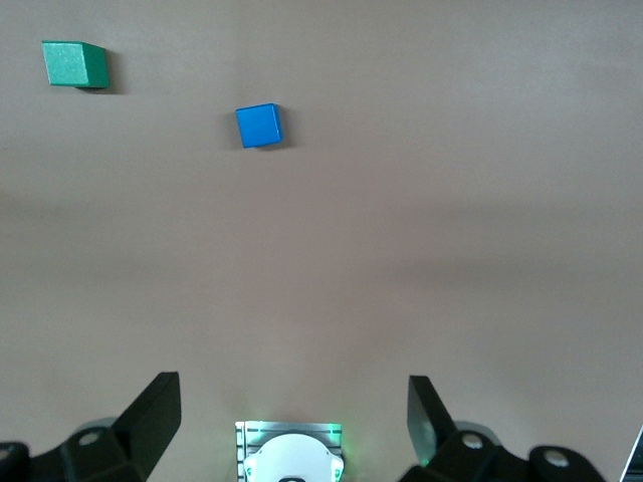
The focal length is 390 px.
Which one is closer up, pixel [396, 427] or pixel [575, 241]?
Pixel [575, 241].
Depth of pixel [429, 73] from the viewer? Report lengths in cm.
52.7 cm.
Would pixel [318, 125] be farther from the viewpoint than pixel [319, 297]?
No.
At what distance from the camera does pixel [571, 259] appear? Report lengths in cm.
61.9 cm.
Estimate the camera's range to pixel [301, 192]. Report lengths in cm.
57.6 cm.
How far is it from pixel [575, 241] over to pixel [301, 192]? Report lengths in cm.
43.6 cm.
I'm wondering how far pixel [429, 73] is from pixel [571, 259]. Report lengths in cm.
37.2 cm.
